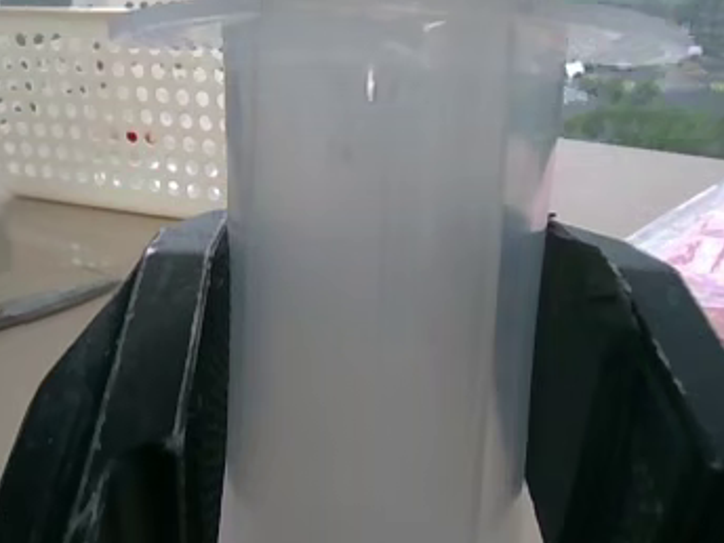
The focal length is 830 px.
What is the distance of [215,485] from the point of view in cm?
7.7

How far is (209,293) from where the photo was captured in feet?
0.260

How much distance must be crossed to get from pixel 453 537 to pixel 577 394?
21 mm

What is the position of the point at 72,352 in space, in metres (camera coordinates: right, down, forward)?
(-0.025, 0.007, 0.070)

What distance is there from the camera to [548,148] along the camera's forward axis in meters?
0.084

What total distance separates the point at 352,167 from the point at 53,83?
452 millimetres

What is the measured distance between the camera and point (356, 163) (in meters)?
0.079

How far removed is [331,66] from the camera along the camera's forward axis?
0.077 meters

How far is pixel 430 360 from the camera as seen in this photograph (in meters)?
0.081

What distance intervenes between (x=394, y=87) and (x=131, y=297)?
1.24 inches

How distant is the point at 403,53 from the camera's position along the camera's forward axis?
0.075 metres

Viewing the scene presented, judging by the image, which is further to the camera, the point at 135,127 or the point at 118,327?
the point at 135,127

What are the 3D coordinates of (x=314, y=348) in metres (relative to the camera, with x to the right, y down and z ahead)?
(-0.005, 0.007, 0.083)

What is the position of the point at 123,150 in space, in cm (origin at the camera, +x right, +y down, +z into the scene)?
(-14.5, -7.4, 49.0)

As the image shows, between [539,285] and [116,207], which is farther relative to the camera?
[116,207]

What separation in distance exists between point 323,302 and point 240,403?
15mm

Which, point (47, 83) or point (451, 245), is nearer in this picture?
point (451, 245)

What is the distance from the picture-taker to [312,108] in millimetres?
79

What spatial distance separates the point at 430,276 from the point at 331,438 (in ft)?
0.063

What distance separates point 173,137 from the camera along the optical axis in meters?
0.472
